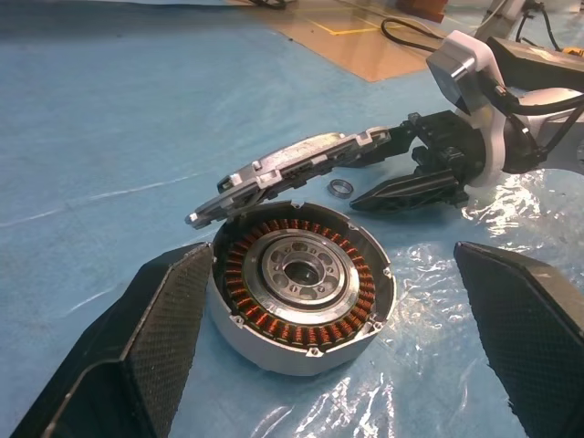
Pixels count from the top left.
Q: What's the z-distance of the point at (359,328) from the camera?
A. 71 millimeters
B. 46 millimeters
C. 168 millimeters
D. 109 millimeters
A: C
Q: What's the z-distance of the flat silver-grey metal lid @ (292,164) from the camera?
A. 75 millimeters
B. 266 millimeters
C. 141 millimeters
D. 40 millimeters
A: C
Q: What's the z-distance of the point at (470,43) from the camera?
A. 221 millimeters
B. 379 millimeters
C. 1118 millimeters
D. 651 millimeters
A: A
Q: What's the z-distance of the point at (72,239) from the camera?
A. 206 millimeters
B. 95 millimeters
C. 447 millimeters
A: A
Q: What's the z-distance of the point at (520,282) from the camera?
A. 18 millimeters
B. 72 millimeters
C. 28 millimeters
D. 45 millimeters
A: B
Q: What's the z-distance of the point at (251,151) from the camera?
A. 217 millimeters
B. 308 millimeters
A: B
